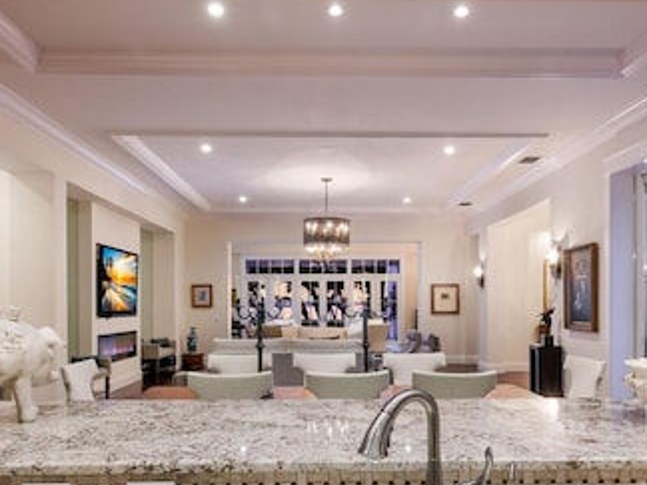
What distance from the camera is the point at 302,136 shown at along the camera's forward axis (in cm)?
612

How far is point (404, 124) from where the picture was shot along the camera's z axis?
5.72 m

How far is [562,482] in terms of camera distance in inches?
52.6

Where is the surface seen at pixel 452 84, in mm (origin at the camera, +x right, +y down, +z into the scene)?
(934, -1130, 4664)

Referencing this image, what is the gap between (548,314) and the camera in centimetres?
696

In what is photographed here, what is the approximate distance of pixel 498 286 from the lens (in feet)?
33.0

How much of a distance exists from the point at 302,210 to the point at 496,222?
335 cm

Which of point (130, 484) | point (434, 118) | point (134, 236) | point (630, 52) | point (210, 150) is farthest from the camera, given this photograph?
point (134, 236)

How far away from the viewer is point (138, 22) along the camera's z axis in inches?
148

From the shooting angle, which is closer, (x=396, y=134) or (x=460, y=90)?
(x=460, y=90)

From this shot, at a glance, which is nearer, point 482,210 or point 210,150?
point 210,150

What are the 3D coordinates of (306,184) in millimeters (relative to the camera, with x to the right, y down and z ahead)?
(-225, -767, 8695)

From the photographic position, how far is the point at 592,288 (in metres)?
5.79

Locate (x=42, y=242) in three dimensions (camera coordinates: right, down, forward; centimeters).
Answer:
(-253, 1, 580)

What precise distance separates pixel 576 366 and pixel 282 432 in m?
3.28

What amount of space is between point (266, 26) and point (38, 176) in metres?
3.06

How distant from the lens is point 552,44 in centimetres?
414

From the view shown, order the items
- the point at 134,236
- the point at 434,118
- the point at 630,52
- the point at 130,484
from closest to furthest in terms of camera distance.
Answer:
1. the point at 130,484
2. the point at 630,52
3. the point at 434,118
4. the point at 134,236

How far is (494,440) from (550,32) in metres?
3.13

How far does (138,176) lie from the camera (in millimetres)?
7819

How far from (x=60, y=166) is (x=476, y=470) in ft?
18.2

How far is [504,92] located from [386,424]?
13.5ft

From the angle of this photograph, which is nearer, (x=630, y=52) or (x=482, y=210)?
(x=630, y=52)
